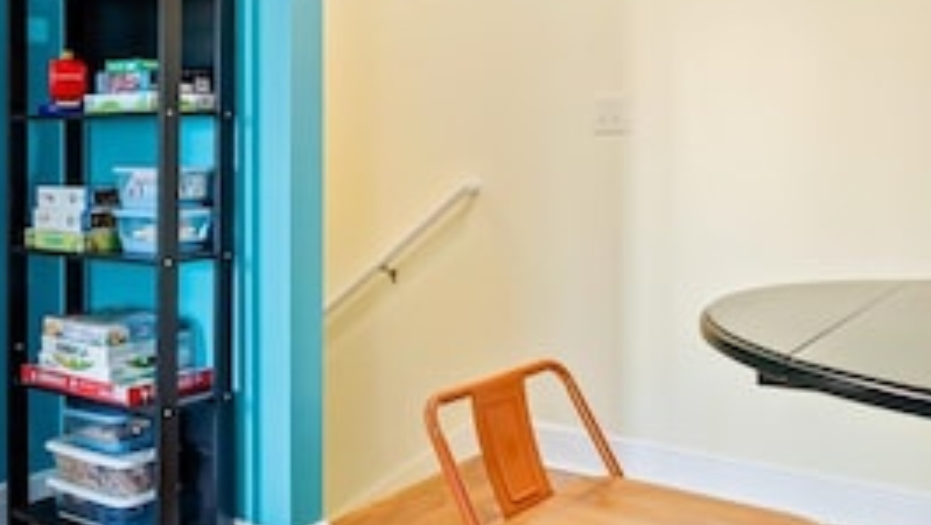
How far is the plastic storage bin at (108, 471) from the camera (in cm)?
240.2
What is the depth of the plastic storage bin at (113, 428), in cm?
246.5
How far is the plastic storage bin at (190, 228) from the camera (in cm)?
243.0
